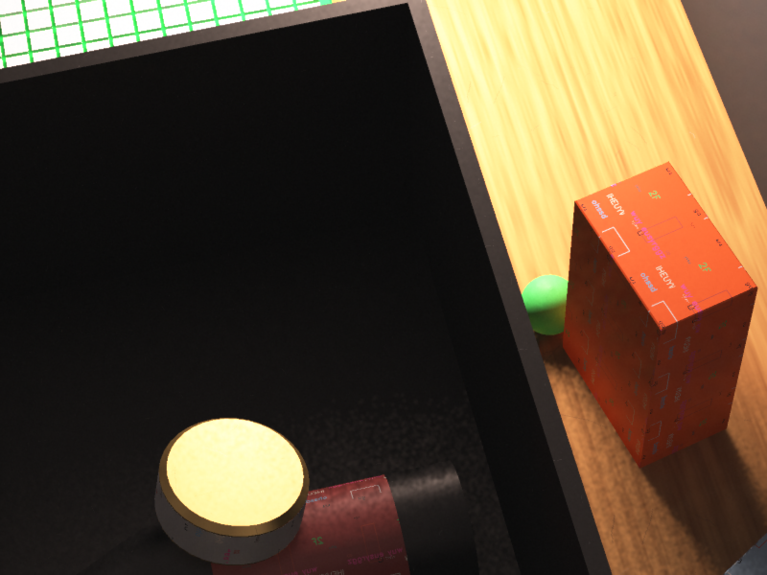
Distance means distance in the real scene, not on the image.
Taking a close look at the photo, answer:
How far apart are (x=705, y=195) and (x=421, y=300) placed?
0.209m

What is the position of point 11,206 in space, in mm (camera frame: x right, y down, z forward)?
(-230, -50, 1304)

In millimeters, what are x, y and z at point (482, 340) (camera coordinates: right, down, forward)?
(58, 31, 1219)

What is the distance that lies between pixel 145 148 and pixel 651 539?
15.37 inches

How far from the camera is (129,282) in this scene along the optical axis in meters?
1.390

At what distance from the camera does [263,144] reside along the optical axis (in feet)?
4.301

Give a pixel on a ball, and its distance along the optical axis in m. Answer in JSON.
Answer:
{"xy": [546, 304], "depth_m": 1.333}

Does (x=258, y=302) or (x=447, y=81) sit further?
(x=258, y=302)

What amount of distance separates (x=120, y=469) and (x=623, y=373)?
1.047 feet

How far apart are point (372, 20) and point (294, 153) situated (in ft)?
0.411

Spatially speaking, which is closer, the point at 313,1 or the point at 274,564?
the point at 274,564

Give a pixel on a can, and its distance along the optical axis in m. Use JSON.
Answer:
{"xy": [231, 492], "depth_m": 1.169}

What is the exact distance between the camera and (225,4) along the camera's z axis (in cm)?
150.1

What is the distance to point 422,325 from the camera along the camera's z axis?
4.480 feet

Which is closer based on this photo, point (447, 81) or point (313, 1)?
point (447, 81)

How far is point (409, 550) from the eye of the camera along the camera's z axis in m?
1.203

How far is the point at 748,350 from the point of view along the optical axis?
53.21 inches

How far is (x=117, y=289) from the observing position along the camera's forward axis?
138.7 cm

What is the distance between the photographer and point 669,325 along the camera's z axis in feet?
3.843
